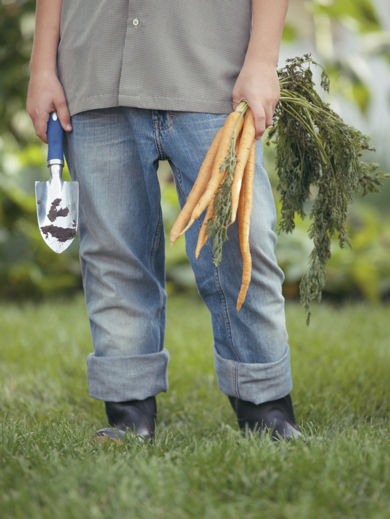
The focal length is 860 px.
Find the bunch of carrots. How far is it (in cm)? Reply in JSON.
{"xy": [224, 192], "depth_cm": 151.9}
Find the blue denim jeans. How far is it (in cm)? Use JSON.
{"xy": [140, 259], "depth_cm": 175.5}
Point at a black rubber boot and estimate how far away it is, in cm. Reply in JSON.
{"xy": [267, 417], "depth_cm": 167.4}
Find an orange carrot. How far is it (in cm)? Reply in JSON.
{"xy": [217, 164], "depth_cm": 153.5}
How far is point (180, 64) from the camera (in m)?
1.578
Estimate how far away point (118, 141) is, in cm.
167.8
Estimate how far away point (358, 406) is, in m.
1.922
